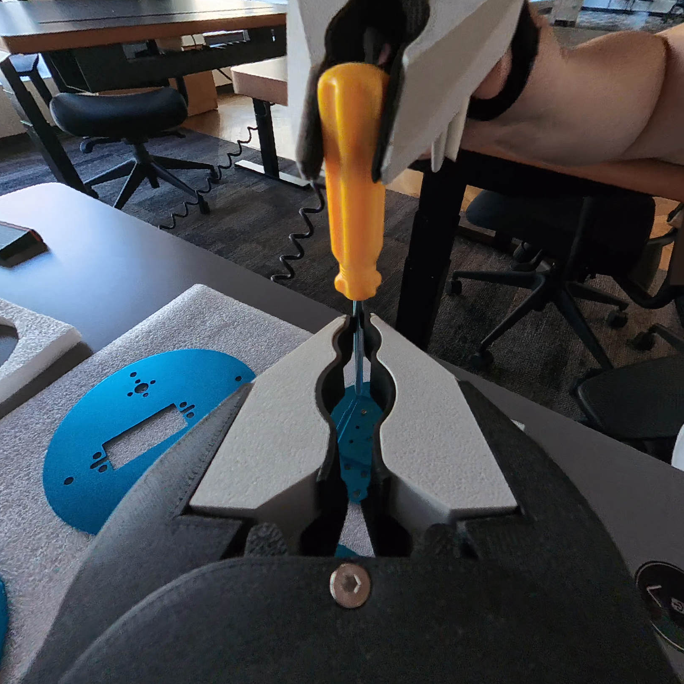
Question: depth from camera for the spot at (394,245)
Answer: ~162.9 centimeters

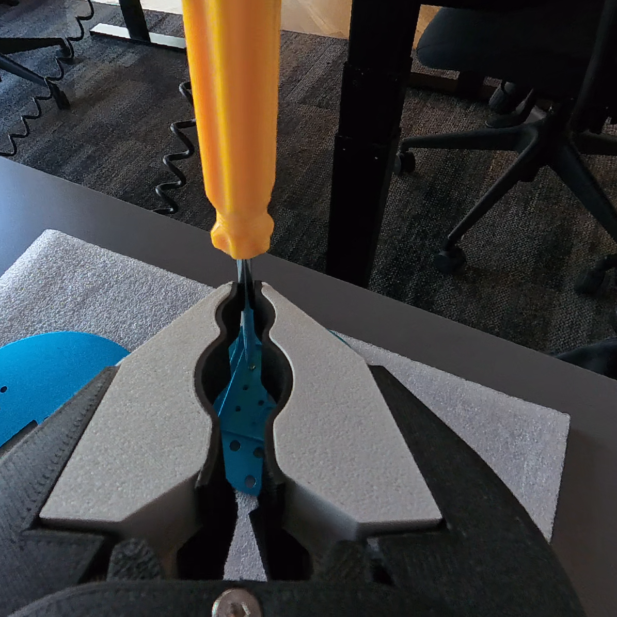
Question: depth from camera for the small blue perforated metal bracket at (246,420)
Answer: ~16.6 centimeters

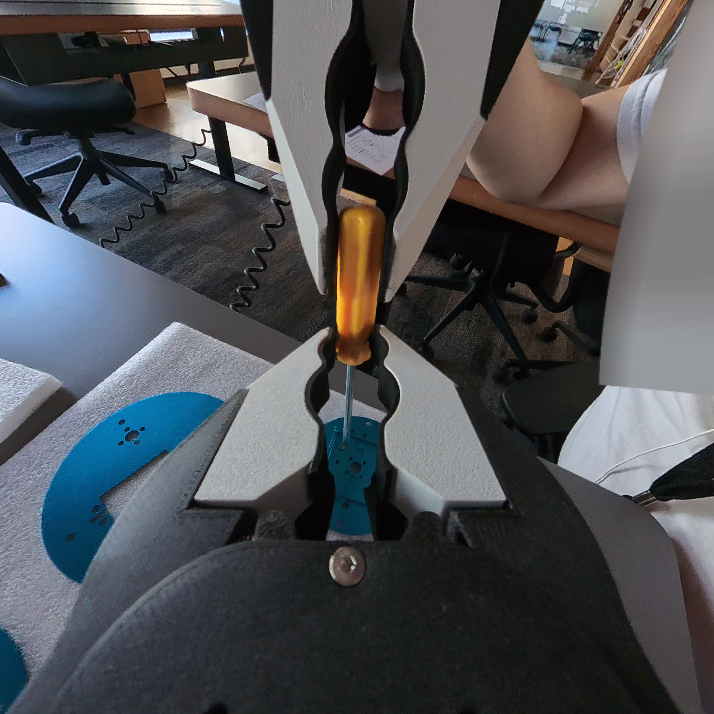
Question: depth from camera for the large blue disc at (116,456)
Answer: ~19.9 centimeters

